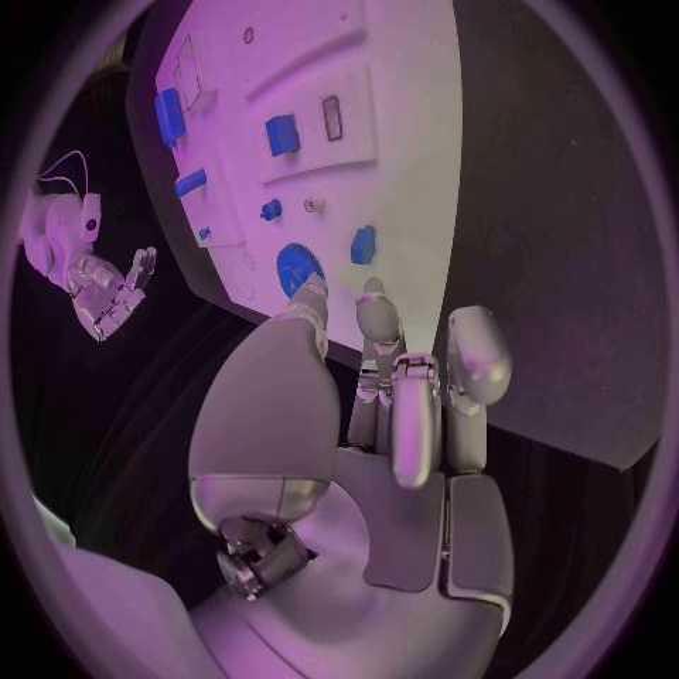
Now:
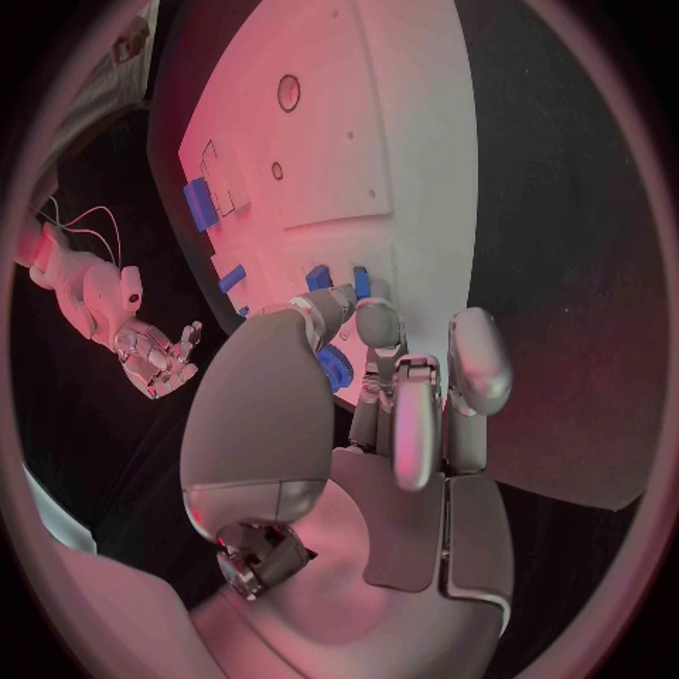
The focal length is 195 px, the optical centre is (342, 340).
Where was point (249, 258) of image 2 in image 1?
[212, 157]
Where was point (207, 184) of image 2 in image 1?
[177, 92]
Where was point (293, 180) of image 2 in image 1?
[264, 38]
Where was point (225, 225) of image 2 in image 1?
[191, 131]
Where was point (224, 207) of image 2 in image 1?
[191, 97]
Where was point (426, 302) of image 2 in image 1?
[411, 127]
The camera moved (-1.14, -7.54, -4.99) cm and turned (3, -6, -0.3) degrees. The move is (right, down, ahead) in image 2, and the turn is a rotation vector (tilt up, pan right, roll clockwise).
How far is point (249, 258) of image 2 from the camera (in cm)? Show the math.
In image 1: (212, 157)
Lens distortion: too large to triangulate
Depth by eye ≈ 23.2 cm
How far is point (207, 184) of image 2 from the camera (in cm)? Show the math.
In image 1: (177, 92)
Lens distortion: too large to triangulate
Depth by eye ≈ 18.1 cm
